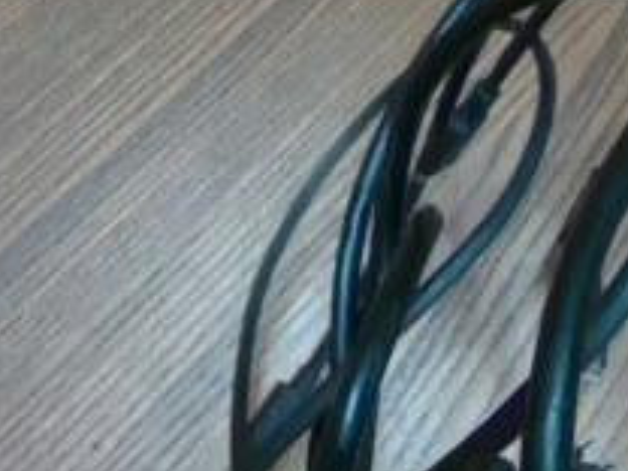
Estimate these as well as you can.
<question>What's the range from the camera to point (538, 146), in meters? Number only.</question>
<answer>0.349</answer>
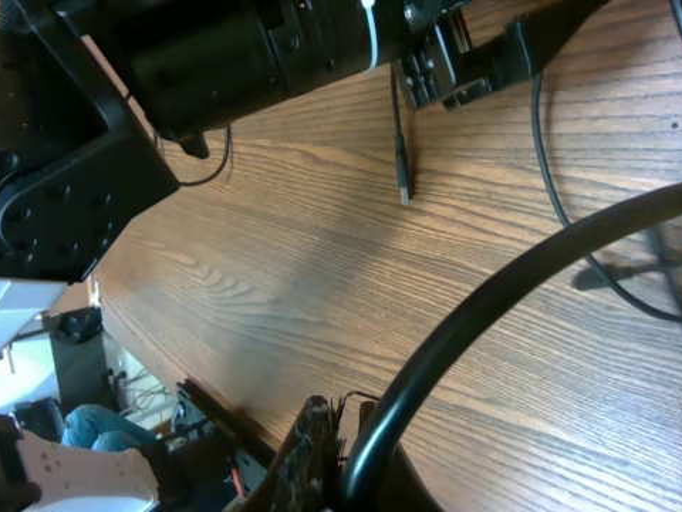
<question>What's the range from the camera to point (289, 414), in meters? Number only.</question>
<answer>0.523</answer>
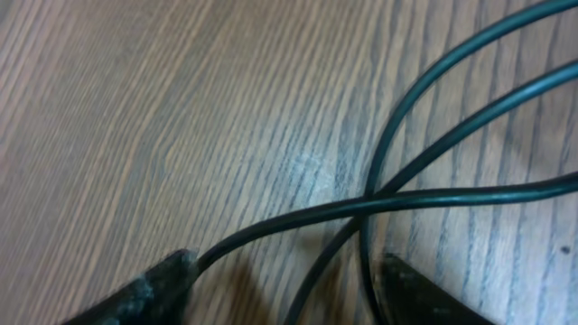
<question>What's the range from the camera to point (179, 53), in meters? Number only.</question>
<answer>0.165</answer>
